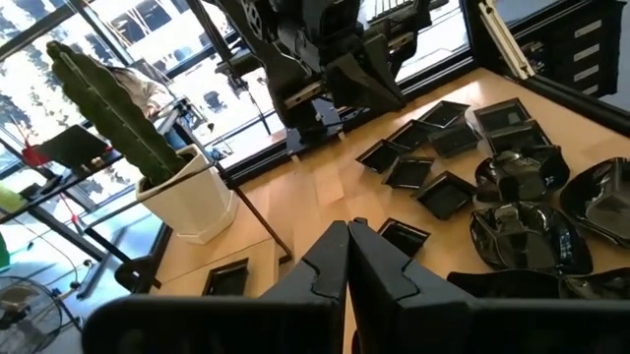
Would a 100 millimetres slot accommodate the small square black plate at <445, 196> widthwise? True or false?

true

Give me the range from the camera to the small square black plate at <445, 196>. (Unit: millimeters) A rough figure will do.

approximately 398 millimetres

